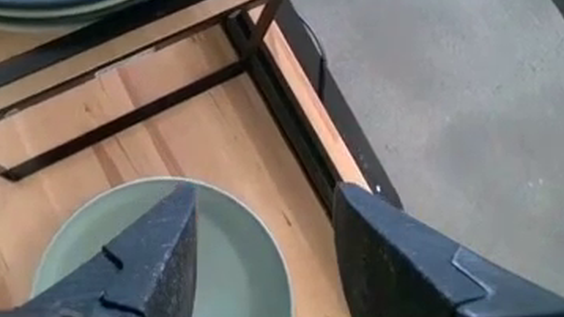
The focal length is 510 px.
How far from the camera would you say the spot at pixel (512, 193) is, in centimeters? 153.0
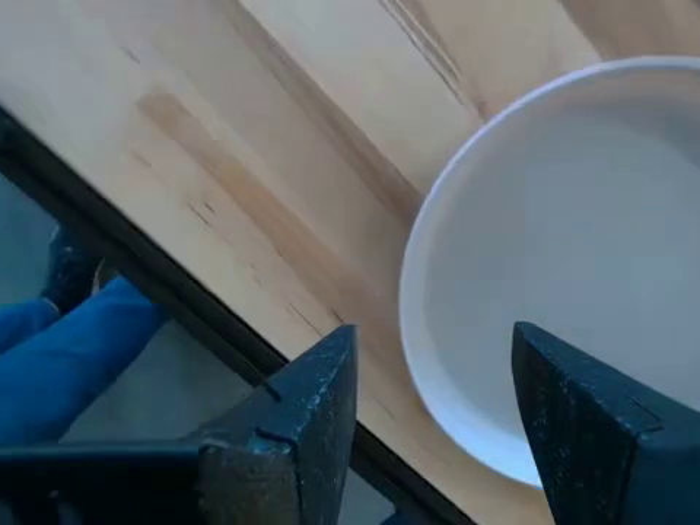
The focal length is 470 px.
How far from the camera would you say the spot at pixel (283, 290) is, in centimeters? 21.2
